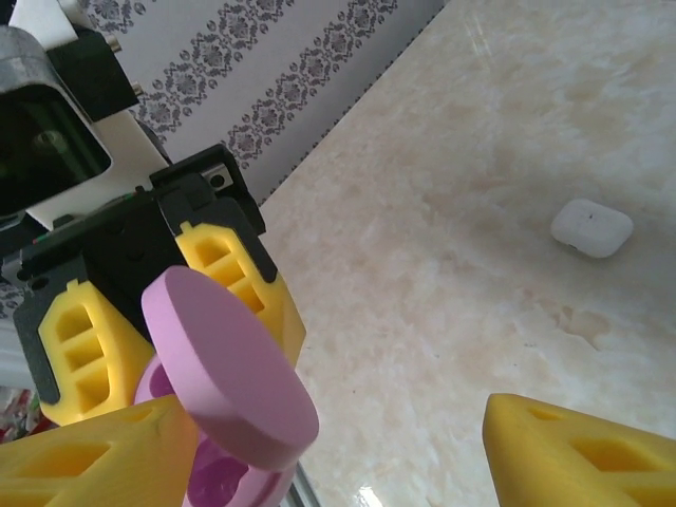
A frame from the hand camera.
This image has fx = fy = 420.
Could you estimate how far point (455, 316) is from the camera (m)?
0.408 m from the camera.
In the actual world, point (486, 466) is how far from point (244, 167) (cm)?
About 60.8 cm, straight-line.
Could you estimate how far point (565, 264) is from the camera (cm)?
About 37.3 cm.
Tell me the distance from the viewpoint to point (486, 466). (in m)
0.326 m.
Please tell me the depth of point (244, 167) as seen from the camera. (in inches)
About 29.5 in from the camera.
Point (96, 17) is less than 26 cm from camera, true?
no
